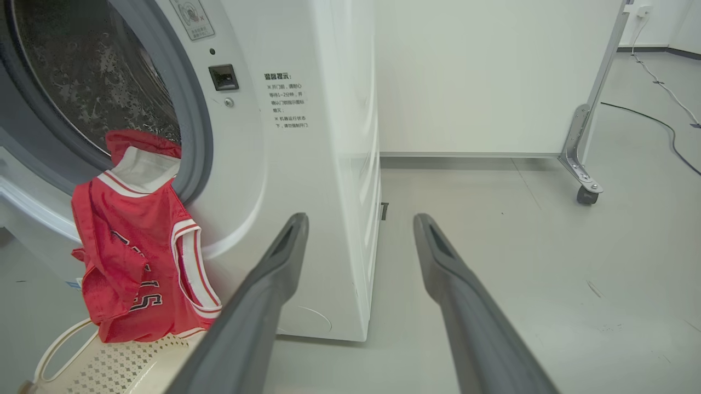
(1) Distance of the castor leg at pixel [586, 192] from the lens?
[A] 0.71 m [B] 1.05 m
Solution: A
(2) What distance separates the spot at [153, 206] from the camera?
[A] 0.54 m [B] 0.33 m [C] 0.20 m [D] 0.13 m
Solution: B
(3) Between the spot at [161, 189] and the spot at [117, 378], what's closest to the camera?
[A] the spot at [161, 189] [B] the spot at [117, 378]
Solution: A
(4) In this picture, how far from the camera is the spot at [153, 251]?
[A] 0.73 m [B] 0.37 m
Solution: B
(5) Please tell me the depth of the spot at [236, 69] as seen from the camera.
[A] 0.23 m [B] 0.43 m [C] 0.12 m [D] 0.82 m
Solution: A
